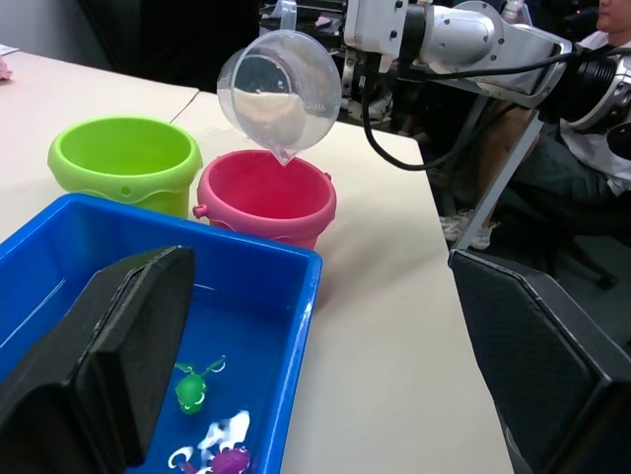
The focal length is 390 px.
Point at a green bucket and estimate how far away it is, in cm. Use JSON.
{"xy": [123, 160], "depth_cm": 34.2}
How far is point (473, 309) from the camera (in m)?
0.086
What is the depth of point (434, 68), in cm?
29.5
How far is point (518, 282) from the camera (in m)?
0.070
